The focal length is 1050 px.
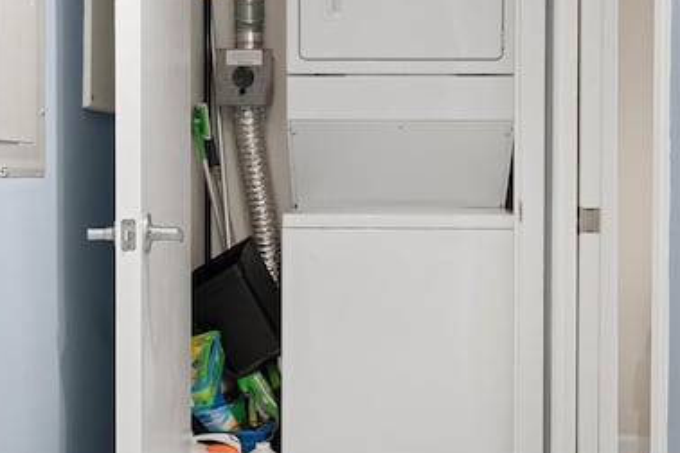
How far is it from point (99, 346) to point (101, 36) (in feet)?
2.25

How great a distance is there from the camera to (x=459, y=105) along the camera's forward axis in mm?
2767

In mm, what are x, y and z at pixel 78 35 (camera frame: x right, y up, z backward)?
(-541, 396, -2153)

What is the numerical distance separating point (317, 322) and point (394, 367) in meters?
0.23

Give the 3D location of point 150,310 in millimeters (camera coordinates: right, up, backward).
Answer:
(-339, -149, -1882)

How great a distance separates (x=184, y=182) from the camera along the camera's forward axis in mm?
2297

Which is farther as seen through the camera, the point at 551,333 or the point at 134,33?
the point at 551,333

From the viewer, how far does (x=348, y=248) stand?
8.95ft

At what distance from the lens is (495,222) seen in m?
2.69

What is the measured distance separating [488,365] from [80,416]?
3.48 feet

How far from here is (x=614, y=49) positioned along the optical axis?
2.16 meters

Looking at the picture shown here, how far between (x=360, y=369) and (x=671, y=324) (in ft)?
4.76

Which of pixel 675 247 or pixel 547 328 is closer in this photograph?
pixel 675 247

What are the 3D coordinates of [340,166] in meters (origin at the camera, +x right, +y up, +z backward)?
(0.00, 0.17, -2.89)

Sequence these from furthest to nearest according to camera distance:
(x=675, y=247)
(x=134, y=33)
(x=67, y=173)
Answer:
1. (x=67, y=173)
2. (x=134, y=33)
3. (x=675, y=247)

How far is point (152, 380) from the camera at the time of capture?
1.90m

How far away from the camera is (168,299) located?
2.08 meters

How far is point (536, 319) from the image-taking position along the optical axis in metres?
2.46

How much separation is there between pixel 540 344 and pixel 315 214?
0.67 meters

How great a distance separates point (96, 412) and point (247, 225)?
117 cm

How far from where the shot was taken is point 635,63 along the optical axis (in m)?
3.52

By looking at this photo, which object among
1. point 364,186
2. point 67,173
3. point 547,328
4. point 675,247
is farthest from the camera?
point 364,186

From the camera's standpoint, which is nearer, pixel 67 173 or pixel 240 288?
pixel 67 173
